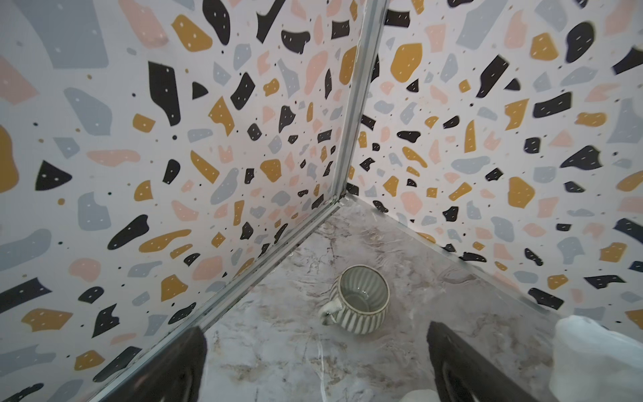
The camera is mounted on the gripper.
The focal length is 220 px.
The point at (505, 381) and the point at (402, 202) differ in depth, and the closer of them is the point at (505, 381).
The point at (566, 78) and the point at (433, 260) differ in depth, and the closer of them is the point at (566, 78).
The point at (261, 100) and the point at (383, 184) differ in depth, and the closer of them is the point at (261, 100).
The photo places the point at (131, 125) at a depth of 23 cm.
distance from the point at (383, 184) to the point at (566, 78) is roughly 35 cm
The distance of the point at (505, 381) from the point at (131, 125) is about 32 cm.
